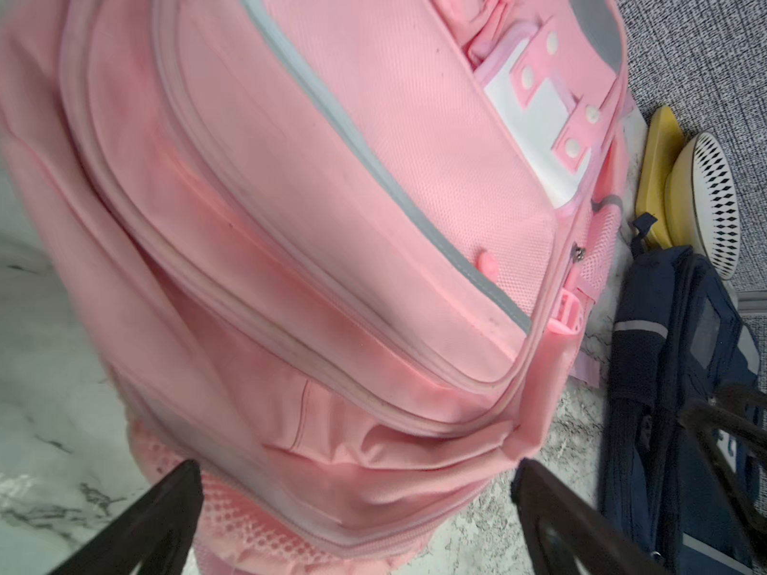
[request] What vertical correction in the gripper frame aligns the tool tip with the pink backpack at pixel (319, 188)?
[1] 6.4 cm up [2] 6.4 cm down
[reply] 1
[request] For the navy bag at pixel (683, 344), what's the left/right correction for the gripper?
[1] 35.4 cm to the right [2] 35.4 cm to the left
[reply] 1
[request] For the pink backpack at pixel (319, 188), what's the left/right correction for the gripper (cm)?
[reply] 1.1 cm to the left
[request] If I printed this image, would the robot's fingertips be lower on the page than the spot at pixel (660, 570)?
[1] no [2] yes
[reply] 1
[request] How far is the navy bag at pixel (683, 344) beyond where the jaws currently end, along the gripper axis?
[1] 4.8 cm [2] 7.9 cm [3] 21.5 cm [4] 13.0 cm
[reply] 3
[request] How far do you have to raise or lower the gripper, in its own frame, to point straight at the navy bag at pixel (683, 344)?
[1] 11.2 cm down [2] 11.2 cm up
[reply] 1
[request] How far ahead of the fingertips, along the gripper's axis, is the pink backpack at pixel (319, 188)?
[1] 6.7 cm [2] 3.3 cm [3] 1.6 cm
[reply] 1
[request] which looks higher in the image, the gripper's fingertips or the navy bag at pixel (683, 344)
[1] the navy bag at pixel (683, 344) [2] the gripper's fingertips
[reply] 1
